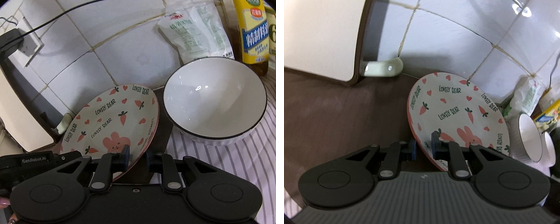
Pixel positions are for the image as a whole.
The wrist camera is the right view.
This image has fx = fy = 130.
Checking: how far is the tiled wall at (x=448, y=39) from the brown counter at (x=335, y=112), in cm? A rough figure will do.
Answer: 21 centimetres.
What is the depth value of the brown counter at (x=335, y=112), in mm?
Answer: 153 millimetres.
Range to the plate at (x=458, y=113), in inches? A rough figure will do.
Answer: 9 inches.
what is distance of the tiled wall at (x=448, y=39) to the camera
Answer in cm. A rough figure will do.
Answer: 19 centimetres.
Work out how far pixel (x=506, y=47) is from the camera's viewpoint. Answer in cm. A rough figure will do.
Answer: 19 centimetres.
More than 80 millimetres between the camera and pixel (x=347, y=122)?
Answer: Yes.
